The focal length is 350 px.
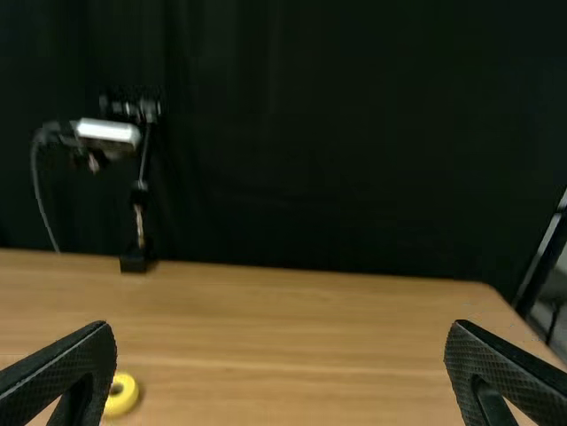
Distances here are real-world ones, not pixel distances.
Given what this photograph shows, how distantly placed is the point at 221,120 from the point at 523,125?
1.931 ft

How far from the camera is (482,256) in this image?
2.576 feet

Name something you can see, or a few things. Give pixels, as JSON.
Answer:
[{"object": "yellow ring", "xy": [122, 394]}]

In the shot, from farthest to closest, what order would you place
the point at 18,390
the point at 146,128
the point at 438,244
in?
the point at 438,244 > the point at 146,128 > the point at 18,390

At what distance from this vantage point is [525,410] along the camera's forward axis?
0.06m

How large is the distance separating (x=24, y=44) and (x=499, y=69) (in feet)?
2.85

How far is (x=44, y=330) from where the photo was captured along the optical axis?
0.49m

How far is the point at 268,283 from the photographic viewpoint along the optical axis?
2.107ft

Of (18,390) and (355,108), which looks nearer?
(18,390)

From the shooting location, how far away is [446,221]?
2.461 feet

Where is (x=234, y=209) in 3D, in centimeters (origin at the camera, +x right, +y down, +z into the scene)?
(-9.4, -1.0, 74.5)

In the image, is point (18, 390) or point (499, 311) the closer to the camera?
point (18, 390)

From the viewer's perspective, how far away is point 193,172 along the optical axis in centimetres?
71.2

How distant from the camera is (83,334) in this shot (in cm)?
8.3

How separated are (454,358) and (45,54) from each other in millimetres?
785

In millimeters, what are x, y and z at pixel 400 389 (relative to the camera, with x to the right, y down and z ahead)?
(164, 235, 458)

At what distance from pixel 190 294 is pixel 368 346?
0.30m

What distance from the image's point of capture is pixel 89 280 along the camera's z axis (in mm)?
602
